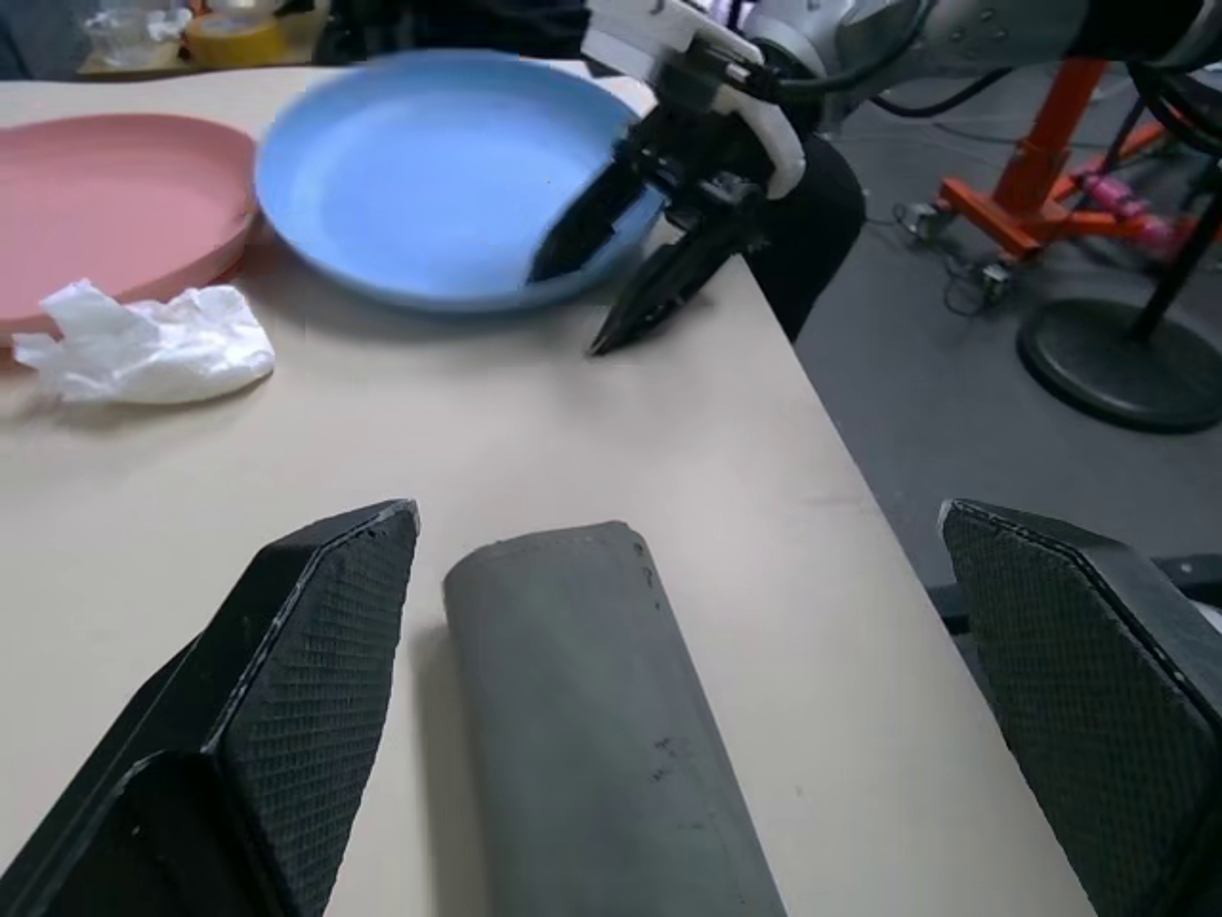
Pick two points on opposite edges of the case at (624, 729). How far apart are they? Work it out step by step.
Actual size ~ 5.5 cm
Endpoints: (474, 753), (712, 716)
Apparent size = sqrt((712 - 474)**2 + (753 - 716)**2) = 241 px
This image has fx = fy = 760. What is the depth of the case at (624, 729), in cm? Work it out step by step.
Distance = focal length * actual size / apparent size = 760 * 5.5 / 241 = 17.3 cm
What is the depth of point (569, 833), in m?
0.15
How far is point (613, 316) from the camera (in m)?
0.31
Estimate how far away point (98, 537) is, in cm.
23.9
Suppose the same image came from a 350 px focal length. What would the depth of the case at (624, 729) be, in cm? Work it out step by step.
Distance = focal length * actual size / apparent size = 350 * 5.5 / 241 = 8.0 cm
